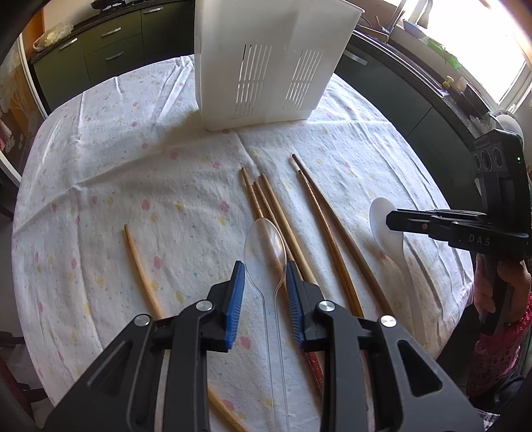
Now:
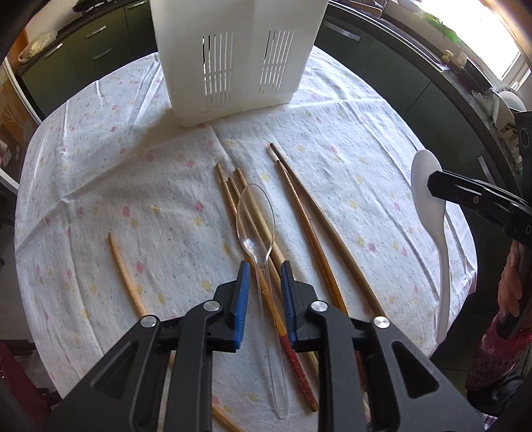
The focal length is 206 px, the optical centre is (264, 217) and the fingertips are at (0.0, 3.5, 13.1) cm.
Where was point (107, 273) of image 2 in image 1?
[119, 267]
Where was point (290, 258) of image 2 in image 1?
[311, 260]
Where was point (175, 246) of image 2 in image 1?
[198, 243]
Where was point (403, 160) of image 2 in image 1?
[407, 179]
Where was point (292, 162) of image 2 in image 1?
[311, 173]
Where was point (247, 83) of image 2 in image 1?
[274, 95]
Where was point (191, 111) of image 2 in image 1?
[220, 116]
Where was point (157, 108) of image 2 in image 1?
[180, 109]
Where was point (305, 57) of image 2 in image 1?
[327, 77]
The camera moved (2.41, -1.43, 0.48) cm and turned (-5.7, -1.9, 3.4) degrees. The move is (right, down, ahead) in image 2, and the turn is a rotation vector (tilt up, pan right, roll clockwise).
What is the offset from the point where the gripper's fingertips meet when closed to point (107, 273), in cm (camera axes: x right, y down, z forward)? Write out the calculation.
Same point in image 1: (119, 267)
Lens distortion: too large to triangulate
Depth by eye: about 12.7 cm
Right of the camera: about -12.8 cm
Down from the camera: about 4.6 cm
From the fingertips = (right, down, depth) - fingertips = (-12.8, 4.6, 12.7) - (0.0, 3.5, 13.1) = (-12.8, 1.1, -0.4) cm
Between the fingers? no
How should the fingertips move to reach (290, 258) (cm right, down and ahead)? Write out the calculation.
Same point in image 1: (311, 260)
Lens distortion: small
With the camera's turn undone = (311, 260) rotated by (5.7, 1.9, -3.4) degrees = (319, 236)
Disparity in x = 319 - 290 = 29 px
Pixels from centre = 319 - 264 = 55 px
Depth = (focal length * move right - pixels from centre * move ahead) / disparity = (206 * 2.41 - 55 * 0.48) / 29 = (496.46 - 26.4) / 29 = 470.06 / 29 = 16.2 cm
Right of the camera = (x - centre x) * depth / focal length = (290 - 264) * 16.2 / 206 = 2.0 cm
Down from the camera = (y - centre y) * depth / focal length = (258 - 217) * 16.2 / 206 = 3.2 cm
From the fingertips = (right, down, depth) - fingertips = (2.0, 3.2, 16.2) - (0.0, 3.5, 13.1) = (2.0, -0.3, 3.1) cm
Between the fingers? no
